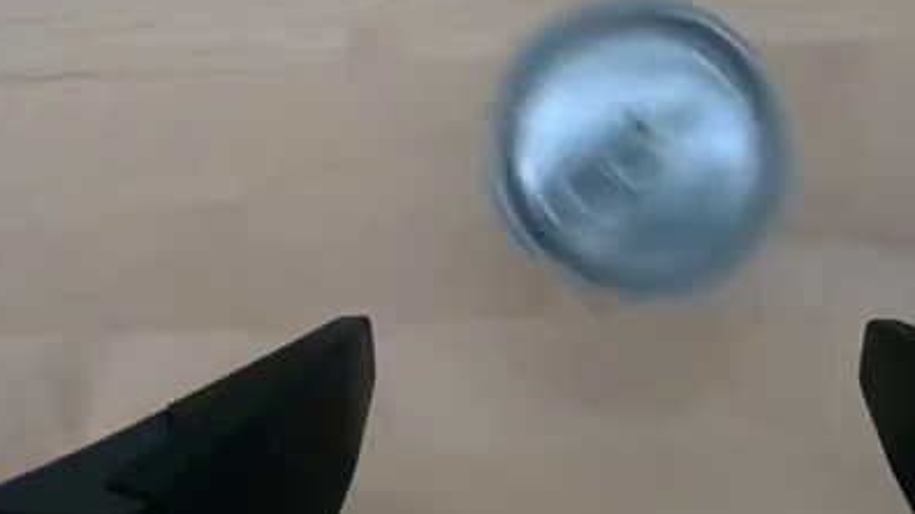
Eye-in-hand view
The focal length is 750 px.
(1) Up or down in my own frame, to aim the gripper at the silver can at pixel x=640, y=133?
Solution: Up.
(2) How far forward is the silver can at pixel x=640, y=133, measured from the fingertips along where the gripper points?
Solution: 3.6 centimeters.
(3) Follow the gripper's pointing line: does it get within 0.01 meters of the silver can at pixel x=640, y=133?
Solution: No.
